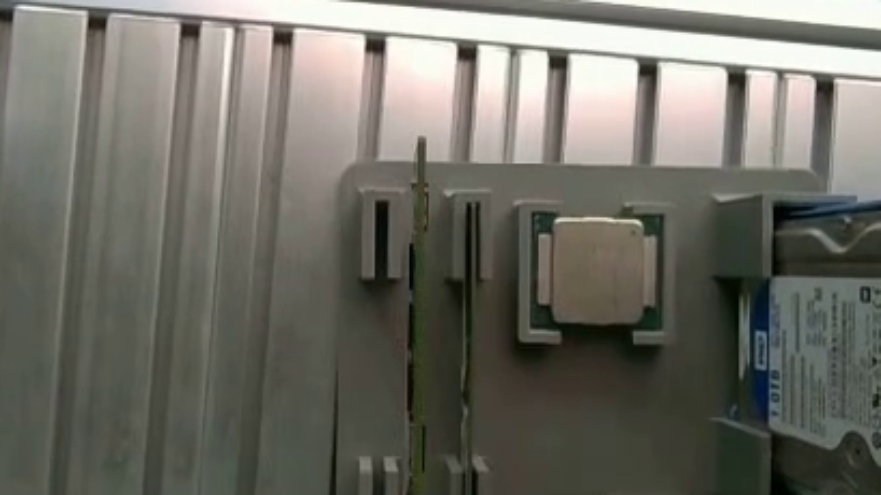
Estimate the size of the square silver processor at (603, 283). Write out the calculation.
True span ≈ 4.3 cm
Edges: (603, 218), (603, 323)
Apparent span = 323 − 218 = 105 px
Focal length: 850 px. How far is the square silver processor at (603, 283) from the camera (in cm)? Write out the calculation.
Depth = focal length × true span / apparent span = 850 × 4.3 / 105 = 34.8 cm
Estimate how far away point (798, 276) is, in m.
0.31
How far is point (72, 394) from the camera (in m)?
0.36
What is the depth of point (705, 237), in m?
0.36
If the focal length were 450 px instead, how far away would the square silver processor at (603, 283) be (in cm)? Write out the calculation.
Depth = focal length × true span / apparent span = 450 × 4.3 / 105 = 18.4 cm
